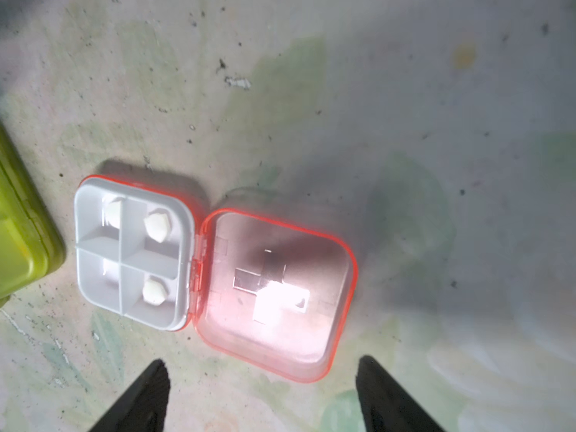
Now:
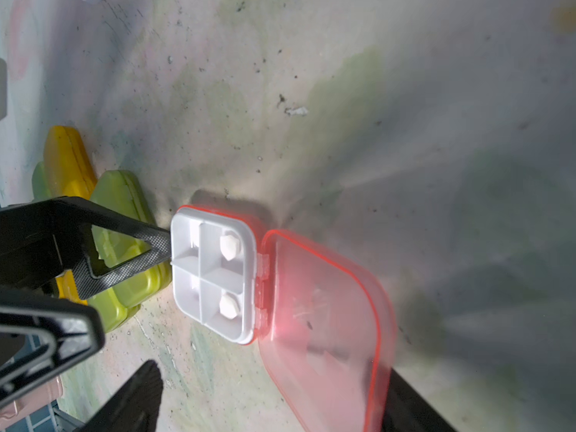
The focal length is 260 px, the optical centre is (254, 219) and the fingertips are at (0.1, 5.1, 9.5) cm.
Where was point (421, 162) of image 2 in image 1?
[351, 154]
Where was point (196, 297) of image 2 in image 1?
[113, 285]
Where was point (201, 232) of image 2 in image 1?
[123, 209]
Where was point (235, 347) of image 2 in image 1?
[155, 331]
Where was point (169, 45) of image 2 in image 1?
out of view
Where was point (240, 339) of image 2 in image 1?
[170, 326]
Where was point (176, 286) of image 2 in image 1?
[81, 272]
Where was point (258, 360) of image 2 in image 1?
[182, 340]
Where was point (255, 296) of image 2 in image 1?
[190, 280]
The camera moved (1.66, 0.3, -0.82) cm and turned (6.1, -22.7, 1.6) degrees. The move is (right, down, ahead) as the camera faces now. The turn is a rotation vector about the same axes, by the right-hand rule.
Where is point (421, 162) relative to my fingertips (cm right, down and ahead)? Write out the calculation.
In image 1: (351, 154)
Lens distortion: small
Without the rotation = (351, 154) rotated by (-6.1, 22.7, -1.6) degrees = (491, 164)
Disparity in x = 491 − 421 = 70 px
Pixels from centre = 491 − 254 = 237 px
Depth = (focal length × move right − pixels from centre × move ahead) ÷ disparity = (260 × 1.66 − 237 × (-0.82)) ÷ 70 = (431.6 − (-194.34)) ÷ 70 = 625.94 ÷ 70 = 8.9 cm
Right of the camera ≈ 5.8 cm
Down from the camera ≈ -1.8 cm
Offset = (right, down, depth) − fingertips = (5.8, -1.8, 8.9) − (0.1, 5.1, 9.5) = (5.7, -6.9, -0.6) cm
Between the fingers? no
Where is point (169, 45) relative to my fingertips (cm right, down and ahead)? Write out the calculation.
In image 1: out of view, so can't triangulate
Depth ≈ 16.0 cm
Right of the camera ≈ -5.3 cm
Down from the camera ≈ -10.1 cm
Offset = (right, down, depth) − fingertips = (-5.3, -10.1, 16.0) − (0.1, 5.1, 9.5) = (-5.4, -15.2, 6.5) cm
Between the fingers? no
